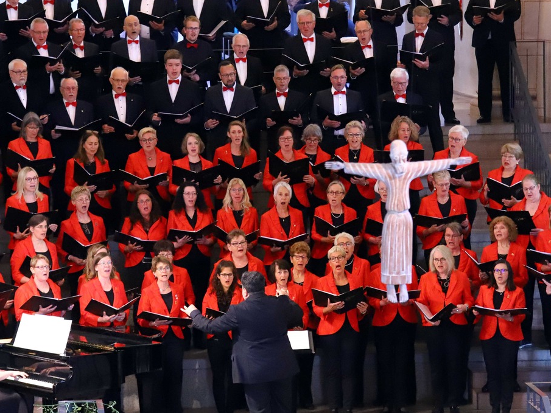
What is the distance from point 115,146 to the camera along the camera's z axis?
19.7 metres

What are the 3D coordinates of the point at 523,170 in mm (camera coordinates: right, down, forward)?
(1940, -285, 18914)

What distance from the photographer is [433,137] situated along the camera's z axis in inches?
797

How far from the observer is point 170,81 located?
1957 cm

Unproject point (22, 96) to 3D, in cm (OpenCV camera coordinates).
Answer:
(-205, -89, 1958)

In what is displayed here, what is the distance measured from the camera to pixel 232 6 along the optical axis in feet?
85.6

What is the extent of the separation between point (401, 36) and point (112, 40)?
845cm

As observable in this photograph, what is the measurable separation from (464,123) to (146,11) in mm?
3283

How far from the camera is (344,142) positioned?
19913 millimetres

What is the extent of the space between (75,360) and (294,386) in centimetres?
313

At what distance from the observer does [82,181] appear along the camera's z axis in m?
18.5

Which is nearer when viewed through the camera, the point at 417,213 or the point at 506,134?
the point at 417,213

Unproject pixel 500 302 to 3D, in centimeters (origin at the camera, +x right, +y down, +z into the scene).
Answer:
(162, 69, 1740)

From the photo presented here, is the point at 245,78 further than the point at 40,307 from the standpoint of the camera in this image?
Yes

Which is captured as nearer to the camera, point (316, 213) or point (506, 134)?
point (316, 213)

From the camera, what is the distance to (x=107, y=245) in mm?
18128

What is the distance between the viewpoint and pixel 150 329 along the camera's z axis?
1752 centimetres

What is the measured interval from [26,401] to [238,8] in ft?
22.6

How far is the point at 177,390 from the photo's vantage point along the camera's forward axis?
17653mm

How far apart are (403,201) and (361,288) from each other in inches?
253

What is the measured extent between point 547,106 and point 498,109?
123cm
